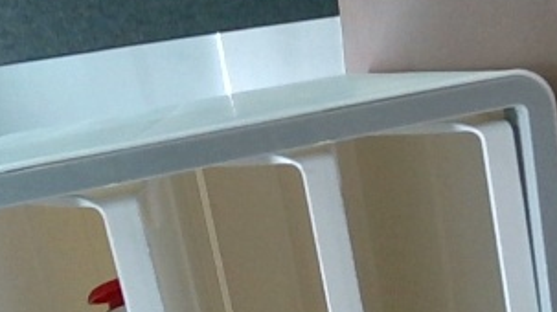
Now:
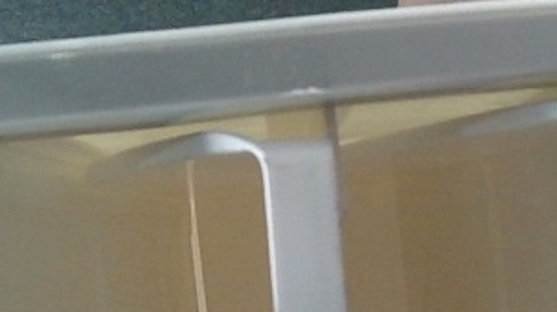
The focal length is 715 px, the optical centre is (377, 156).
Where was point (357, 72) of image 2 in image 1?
[349, 132]
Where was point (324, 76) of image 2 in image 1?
[333, 135]
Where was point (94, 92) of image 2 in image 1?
[227, 153]
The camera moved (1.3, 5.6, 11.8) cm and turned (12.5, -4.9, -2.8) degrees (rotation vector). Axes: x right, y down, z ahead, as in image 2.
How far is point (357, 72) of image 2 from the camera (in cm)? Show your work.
Match in image 1: (349, 132)
Lens distortion: small
With the camera's turn undone = (349, 132) rotated by (-12.5, 4.9, 2.8) degrees = (408, 290)
Shift in y = 290 − 72 = 218 px
Pixels from centre = 290 − 156 = 134 px
Depth = (focal length × move down − pixels from centre × move ahead) / shift = (715 × 5.6 − 134 × 11.8) / 218 = (4004 − 1581.2) / 218 = 2422.8 / 218 = 11.1 cm
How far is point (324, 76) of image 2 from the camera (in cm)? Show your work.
Match in image 1: (333, 135)
Lens distortion: small
With the camera's turn undone = (333, 135) rotated by (-12.5, 4.9, 2.8) degrees = (391, 292)
Shift in y = 292 − 76 = 216 px
Pixels from centre = 292 − 156 = 136 px
Depth = (focal length × move down − pixels from centre × move ahead) / shift = (715 × 5.6 − 136 × 11.8) / 216 = (4004 − 1604.8) / 216 = 2399.2 / 216 = 11.1 cm
